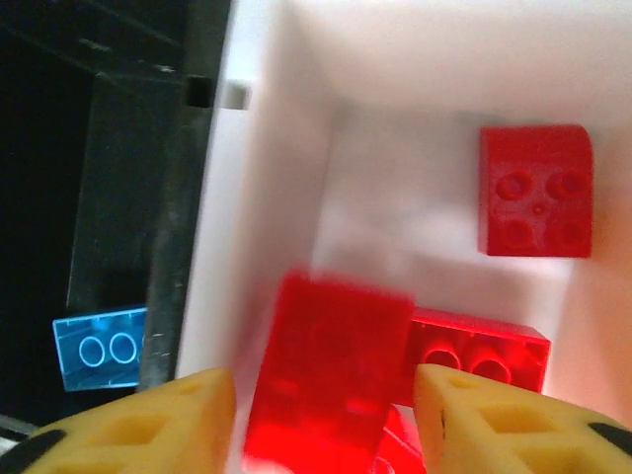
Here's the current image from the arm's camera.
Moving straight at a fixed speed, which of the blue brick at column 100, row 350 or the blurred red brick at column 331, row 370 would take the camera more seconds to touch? the blue brick
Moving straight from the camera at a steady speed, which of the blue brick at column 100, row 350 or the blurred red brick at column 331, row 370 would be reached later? the blue brick
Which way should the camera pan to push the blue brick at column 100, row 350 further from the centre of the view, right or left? right
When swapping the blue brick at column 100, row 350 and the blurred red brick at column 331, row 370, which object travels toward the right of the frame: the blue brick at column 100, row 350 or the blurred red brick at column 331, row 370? the blue brick
